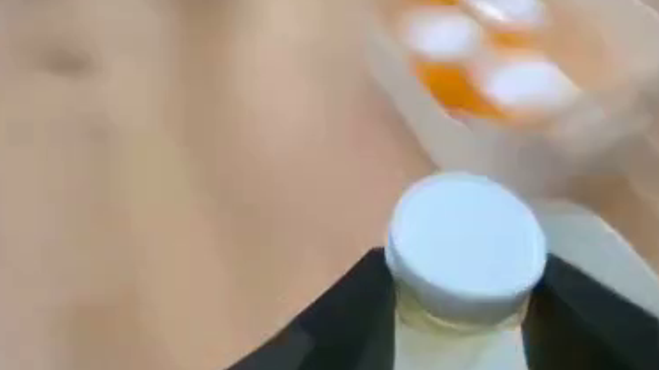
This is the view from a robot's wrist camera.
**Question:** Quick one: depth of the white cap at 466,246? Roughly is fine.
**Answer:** 4 in

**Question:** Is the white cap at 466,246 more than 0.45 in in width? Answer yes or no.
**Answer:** yes

